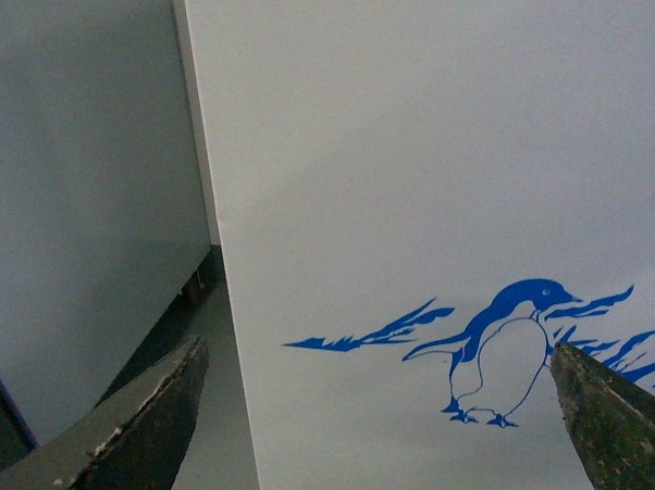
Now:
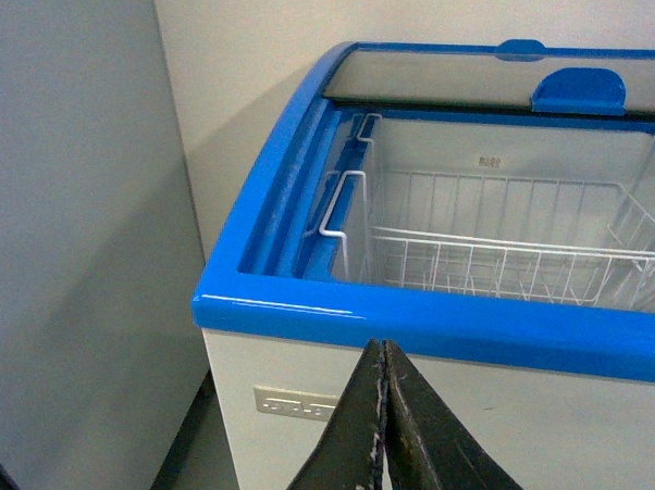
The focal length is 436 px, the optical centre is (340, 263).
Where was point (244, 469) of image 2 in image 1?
[256, 417]
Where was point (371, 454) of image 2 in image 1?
on the gripper
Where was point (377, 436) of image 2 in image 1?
on the gripper
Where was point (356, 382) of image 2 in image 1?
on the gripper
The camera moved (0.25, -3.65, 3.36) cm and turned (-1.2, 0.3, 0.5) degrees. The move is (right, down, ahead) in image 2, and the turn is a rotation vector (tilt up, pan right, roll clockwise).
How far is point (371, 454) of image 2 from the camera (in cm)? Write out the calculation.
Match in image 1: it moves with the camera, so can't triangulate
Depth by eye ≈ 6.5 cm
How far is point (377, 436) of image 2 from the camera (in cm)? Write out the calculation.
Match in image 1: it moves with the camera, so can't triangulate
Depth by eye ≈ 6.9 cm
